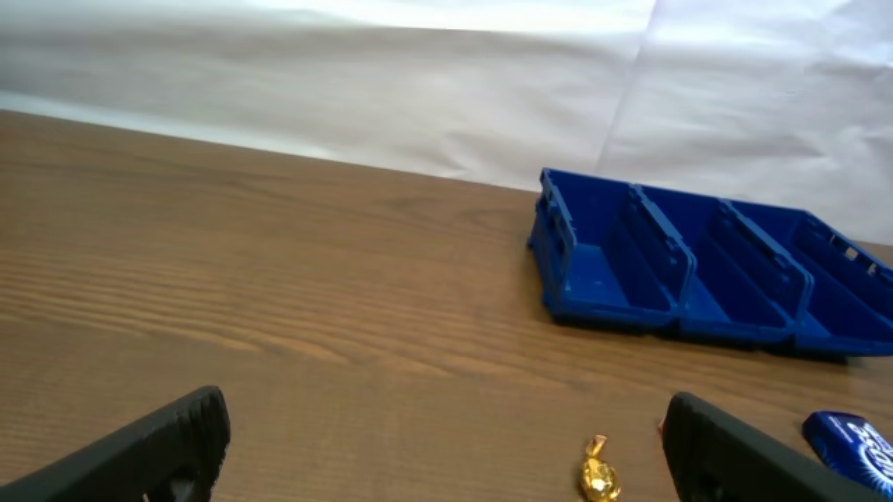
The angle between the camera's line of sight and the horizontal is 32 deg.
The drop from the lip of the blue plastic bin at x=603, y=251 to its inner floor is 0.079 m.
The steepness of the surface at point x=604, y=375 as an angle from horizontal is 0 deg.
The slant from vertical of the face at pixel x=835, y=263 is 3 deg.
